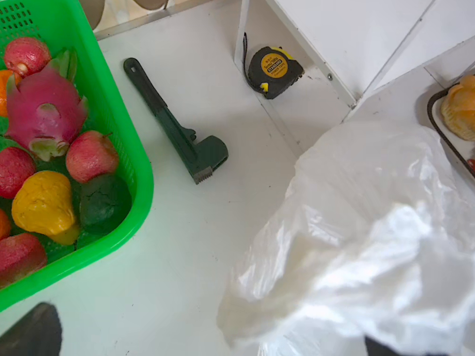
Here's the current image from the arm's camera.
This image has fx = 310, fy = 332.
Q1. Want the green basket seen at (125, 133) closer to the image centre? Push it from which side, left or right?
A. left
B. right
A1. A.

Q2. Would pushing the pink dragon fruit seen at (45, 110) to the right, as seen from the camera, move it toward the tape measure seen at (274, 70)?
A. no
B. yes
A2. B.

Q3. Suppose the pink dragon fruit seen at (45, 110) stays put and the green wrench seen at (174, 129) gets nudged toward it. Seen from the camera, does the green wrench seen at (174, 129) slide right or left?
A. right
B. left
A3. B.

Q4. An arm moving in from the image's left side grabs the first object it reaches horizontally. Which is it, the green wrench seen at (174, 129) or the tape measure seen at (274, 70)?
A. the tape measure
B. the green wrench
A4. B.

